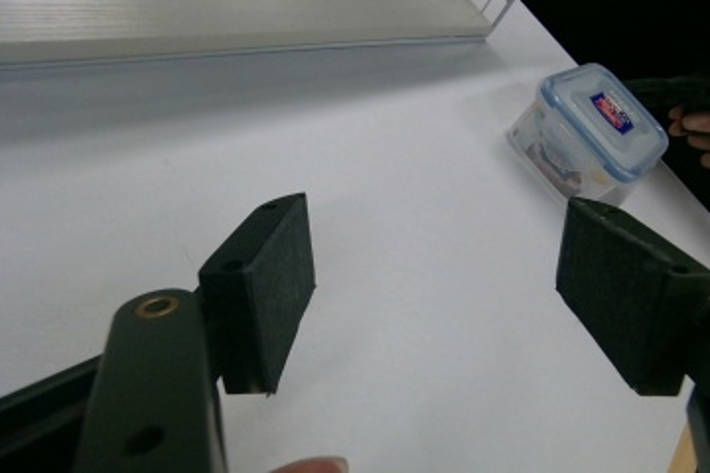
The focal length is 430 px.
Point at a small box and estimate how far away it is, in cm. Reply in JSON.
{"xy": [586, 129], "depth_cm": 28.2}
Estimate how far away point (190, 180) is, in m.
0.18
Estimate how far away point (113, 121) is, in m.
0.18
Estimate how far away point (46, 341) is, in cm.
13.2
